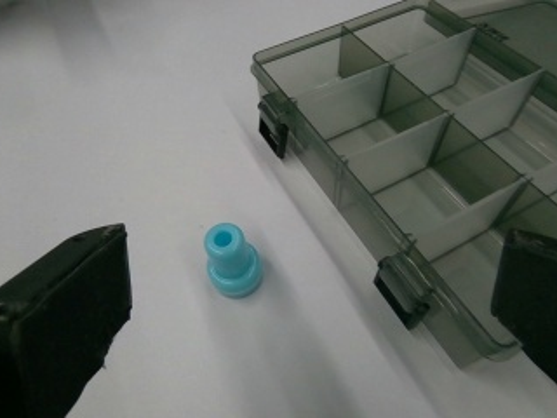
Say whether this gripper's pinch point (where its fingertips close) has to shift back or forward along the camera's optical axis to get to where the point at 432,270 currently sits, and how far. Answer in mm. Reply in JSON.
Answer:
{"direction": "forward", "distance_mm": 29}

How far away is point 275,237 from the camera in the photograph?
20.4 cm

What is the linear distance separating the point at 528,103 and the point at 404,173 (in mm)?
84

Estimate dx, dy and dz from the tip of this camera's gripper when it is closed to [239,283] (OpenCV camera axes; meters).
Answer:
(-0.025, 0.028, 0.063)

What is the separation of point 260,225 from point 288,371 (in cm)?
7.7

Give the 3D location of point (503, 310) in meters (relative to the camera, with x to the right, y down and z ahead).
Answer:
(0.049, 0.022, 0.082)

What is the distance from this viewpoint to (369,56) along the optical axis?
0.227m

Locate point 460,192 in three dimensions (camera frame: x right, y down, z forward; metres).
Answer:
(0.099, -0.009, 0.206)

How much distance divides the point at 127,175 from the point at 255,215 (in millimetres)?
89

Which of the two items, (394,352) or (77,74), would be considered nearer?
(394,352)

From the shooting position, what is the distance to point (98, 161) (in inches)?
9.69

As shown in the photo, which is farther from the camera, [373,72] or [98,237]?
[373,72]

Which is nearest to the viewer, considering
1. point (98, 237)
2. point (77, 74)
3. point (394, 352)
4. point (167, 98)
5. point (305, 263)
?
point (98, 237)

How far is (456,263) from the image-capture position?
18.6 centimetres

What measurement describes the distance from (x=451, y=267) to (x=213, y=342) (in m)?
0.120

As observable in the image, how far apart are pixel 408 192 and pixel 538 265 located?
0.143 metres

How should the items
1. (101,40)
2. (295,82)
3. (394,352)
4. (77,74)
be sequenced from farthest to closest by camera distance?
(101,40), (77,74), (295,82), (394,352)

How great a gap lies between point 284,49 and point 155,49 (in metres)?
0.140

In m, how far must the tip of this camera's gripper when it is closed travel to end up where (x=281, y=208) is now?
0.102

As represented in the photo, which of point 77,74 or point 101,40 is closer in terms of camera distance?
point 77,74

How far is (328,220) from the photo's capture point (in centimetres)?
20.7

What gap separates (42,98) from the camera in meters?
0.288

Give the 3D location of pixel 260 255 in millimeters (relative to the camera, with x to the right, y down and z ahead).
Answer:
(-10, 24, 198)

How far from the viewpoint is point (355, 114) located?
232 millimetres

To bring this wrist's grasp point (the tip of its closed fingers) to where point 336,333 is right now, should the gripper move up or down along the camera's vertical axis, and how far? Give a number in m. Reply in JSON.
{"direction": "down", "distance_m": 0.050}

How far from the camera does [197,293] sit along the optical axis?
0.189 metres

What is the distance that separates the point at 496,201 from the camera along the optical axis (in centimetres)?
16.5
